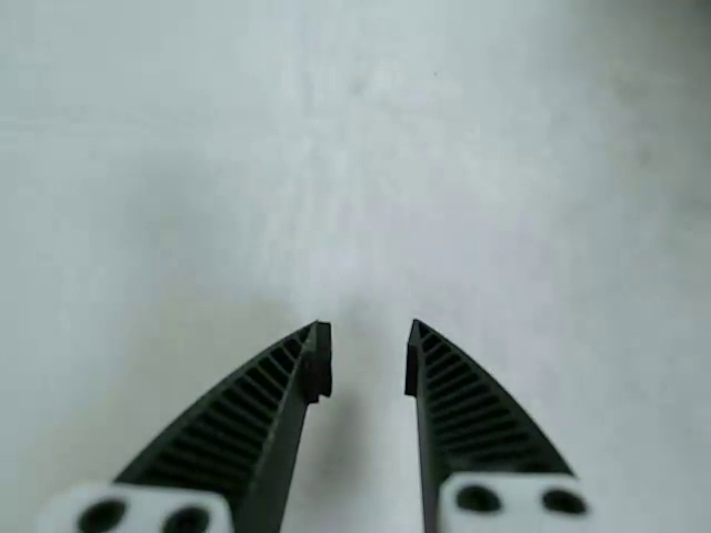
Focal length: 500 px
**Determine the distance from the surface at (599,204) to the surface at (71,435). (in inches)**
approximately 7.4 in

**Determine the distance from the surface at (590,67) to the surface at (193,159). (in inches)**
approximately 5.8 in

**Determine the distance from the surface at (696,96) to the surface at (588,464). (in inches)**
approximately 4.8 in

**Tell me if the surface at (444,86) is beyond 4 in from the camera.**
yes

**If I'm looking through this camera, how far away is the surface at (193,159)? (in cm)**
approximately 19.7 cm

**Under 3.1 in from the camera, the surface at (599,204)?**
no

